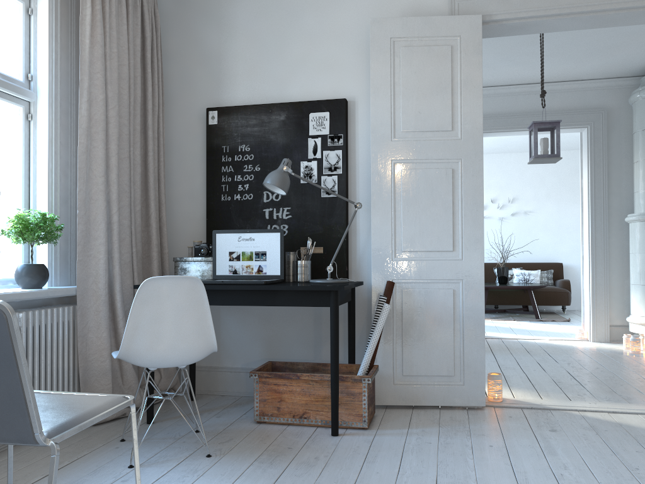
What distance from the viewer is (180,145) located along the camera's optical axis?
3.82m

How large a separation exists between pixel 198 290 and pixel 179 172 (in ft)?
5.18

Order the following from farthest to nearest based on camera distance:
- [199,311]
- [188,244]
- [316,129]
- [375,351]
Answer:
[188,244], [316,129], [375,351], [199,311]

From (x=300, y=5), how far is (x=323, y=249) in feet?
5.27

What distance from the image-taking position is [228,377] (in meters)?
3.71

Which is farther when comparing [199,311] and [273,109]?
[273,109]

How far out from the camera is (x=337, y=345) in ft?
9.27

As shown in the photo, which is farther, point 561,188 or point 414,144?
point 561,188

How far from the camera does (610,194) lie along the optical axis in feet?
19.8

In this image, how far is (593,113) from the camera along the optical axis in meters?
6.02

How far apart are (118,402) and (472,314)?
2196mm

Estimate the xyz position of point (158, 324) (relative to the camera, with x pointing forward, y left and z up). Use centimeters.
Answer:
(243, 71, -31)

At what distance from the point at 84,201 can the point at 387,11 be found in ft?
7.09

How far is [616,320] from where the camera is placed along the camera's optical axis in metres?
5.99

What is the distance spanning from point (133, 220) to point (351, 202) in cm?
131

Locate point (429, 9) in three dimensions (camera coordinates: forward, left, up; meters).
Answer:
(3.47, -0.67, 1.51)

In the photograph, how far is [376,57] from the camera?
3.37 metres

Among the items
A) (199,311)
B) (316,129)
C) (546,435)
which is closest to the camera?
(199,311)

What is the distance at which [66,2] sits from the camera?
314 cm

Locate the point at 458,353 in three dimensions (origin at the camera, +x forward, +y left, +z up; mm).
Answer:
(3315, -809, -603)

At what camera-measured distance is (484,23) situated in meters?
3.40

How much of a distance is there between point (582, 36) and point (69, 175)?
4.29m

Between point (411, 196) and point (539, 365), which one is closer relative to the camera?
point (411, 196)
